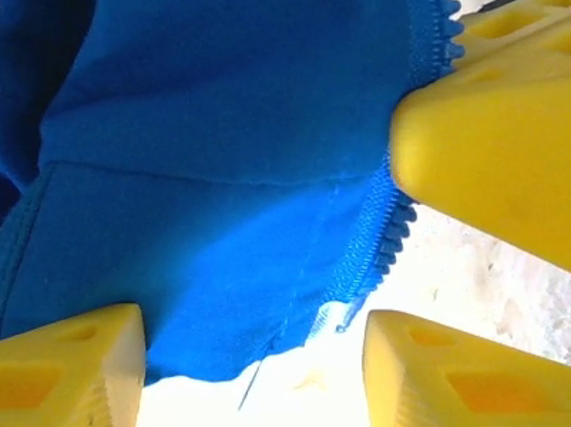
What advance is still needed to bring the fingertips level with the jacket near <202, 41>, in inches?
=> 1 in
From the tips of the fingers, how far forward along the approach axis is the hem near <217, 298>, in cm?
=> 1 cm
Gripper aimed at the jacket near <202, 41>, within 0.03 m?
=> no
